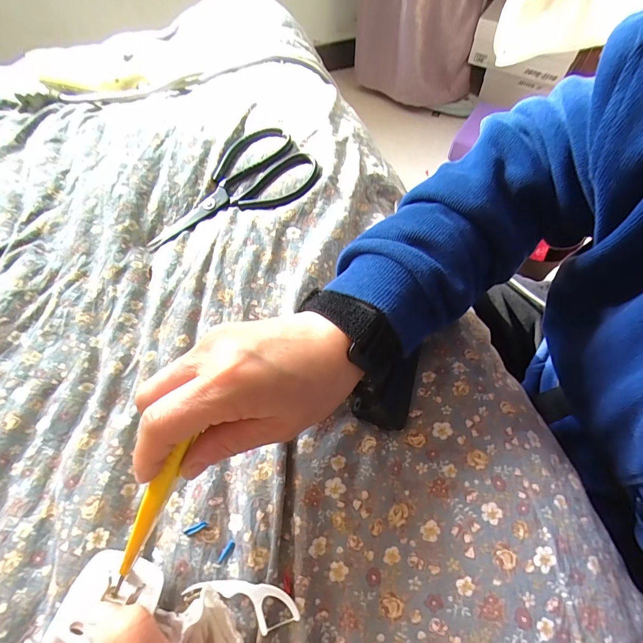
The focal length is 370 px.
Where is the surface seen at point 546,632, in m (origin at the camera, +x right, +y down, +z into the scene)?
(0.119, 0.166, 0.195)

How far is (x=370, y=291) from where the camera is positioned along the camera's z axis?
21.6cm

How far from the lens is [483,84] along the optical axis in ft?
4.16

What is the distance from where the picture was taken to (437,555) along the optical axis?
21.5 centimetres

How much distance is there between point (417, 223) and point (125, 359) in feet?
0.81

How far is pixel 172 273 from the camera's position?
32.5 centimetres

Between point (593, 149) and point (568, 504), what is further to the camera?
point (568, 504)

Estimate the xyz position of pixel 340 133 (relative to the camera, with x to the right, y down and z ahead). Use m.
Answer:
(0.021, -0.206, 0.400)

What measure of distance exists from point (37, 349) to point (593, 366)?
0.43m

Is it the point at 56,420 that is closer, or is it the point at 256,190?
the point at 56,420

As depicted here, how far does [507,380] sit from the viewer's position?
11.63 inches

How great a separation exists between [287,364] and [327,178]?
0.785 feet

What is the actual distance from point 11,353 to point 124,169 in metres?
0.21

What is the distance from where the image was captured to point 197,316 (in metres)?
0.31

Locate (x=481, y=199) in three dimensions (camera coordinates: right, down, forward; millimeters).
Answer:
(100, -76, 230)

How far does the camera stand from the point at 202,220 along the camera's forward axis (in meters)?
0.36

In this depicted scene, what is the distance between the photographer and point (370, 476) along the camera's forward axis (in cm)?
23.6

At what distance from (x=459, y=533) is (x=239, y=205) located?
0.32 m

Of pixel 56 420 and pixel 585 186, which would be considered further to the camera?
pixel 56 420

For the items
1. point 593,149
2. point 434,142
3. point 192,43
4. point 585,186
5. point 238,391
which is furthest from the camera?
point 434,142

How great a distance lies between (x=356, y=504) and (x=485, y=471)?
0.09m

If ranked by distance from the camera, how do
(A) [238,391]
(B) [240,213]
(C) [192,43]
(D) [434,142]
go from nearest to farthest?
(A) [238,391] → (B) [240,213] → (C) [192,43] → (D) [434,142]

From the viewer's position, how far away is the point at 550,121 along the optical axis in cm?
23.4
